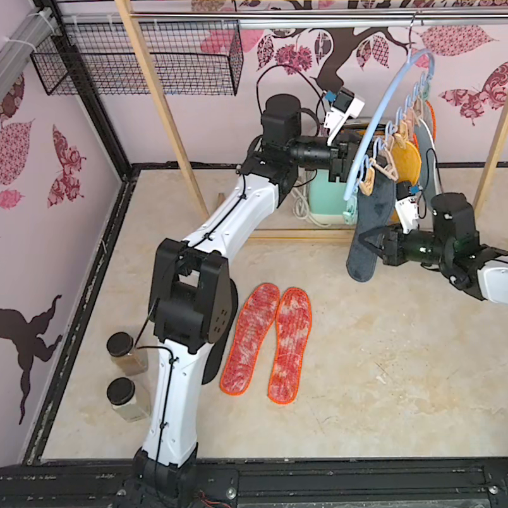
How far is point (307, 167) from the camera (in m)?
0.806
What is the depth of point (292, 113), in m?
0.728
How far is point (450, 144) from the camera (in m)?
1.122
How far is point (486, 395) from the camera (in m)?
0.860
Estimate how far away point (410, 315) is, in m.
0.960
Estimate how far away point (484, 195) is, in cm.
93.9
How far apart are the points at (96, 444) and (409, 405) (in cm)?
56.5
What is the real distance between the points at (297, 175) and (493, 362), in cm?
53.4
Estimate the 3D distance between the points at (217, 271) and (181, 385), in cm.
17.8
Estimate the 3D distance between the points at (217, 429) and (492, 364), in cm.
53.7
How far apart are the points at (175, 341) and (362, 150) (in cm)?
36.0
